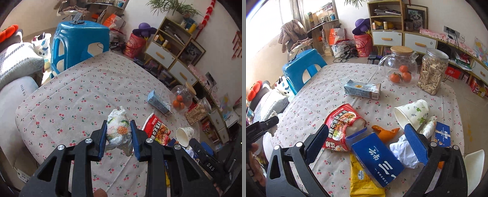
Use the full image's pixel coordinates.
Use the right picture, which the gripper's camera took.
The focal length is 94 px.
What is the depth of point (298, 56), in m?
0.496
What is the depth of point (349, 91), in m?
0.312
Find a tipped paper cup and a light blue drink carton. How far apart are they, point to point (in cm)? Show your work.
Tipped paper cup: pixel (411, 113), depth ~ 20.3 cm
Light blue drink carton: pixel (362, 89), depth ~ 29.4 cm
Offset in the image plane ~ 13.5 cm
Depth offset = 29.4 - 20.3 = 9.1 cm
Distance = sqrt(offset in the image plane**2 + depth offset**2) = sqrt(13.5**2 + 9.1**2) = 16.3 cm
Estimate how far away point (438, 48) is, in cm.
69.7
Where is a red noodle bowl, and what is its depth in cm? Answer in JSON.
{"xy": [339, 128], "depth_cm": 20.4}
